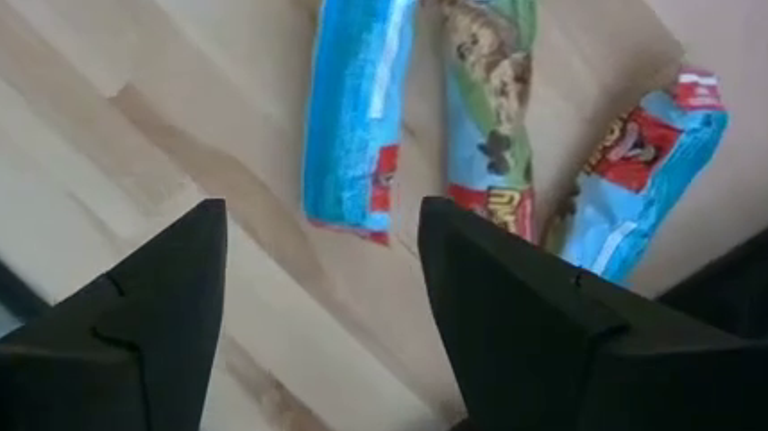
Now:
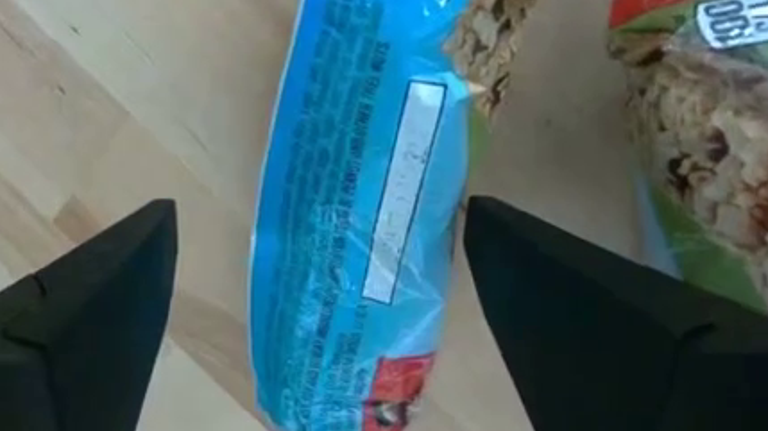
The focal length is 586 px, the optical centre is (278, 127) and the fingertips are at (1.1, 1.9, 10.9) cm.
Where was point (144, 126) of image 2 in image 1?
[191, 37]
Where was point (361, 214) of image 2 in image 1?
[372, 60]
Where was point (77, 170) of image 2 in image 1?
[137, 66]
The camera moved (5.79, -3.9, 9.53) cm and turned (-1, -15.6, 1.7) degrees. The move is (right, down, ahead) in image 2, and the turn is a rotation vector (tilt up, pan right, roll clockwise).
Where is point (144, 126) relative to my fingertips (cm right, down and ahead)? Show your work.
Same point in image 1: (191, 37)
Lens distortion: small
With the camera's turn undone = (191, 37) rotated by (1, 15.6, -1.7) degrees = (349, 27)
Shift in x = 349 - 144 = 205 px
Pixels from centre = 349 - 278 = 71 px
Depth = (focal length * move right - pixels from centre * move ahead) / shift = (586 * 5.79 - 71 * 9.53) / 205 = (3392.94 - 676.63) / 205 = 2716.31 / 205 = 13.3 cm
Right of the camera = (x - centre x) * depth / focal length = (144 - 278) * 13.3 / 586 = -3.0 cm
Down from the camera = (y - centre y) * depth / focal length = (126 - 127) * 13.3 / 586 = 0.0 cm
From the fingertips = (right, down, depth) - fingertips = (-3.0, 0.0, 13.3) - (1.1, 1.9, 10.9) = (-4.1, -1.9, 2.4) cm
Is that point where the fingertips would close? no
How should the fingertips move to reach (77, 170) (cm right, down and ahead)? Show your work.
Same point in image 1: (137, 66)
Lens distortion: small
With the camera's turn undone = (137, 66) rotated by (1, 15.6, -1.7) degrees = (297, 59)
Shift in x = 297 - 77 = 220 px
Pixels from centre = 297 - 278 = 19 px
Depth = (focal length * move right - pixels from centre * move ahead) / shift = (586 * 5.79 - 19 * 9.53) / 220 = (3392.94 - 181.07) / 220 = 3211.87 / 220 = 14.6 cm
Right of the camera = (x - centre x) * depth / focal length = (77 - 278) * 14.6 / 586 = -5.0 cm
Down from the camera = (y - centre y) * depth / focal length = (170 - 127) * 14.6 / 586 = 1.1 cm
From the fingertips = (right, down, depth) - fingertips = (-5.0, 1.1, 14.6) - (1.1, 1.9, 10.9) = (-6.1, -0.8, 3.7) cm
Is that point where the fingertips would close? no
